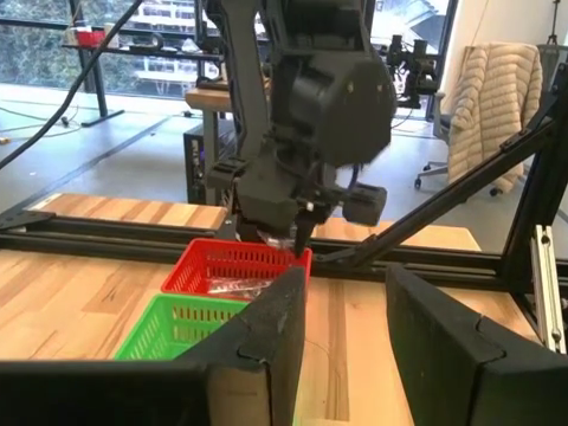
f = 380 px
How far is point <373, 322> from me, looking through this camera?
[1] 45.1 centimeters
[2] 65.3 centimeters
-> [1] 45.1 centimeters
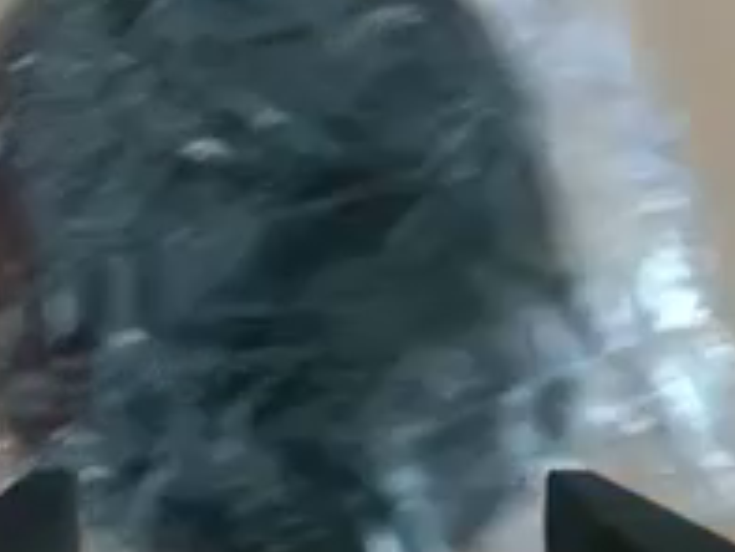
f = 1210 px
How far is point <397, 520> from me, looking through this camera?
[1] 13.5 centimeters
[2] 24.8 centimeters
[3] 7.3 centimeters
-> [1] 13.5 centimeters
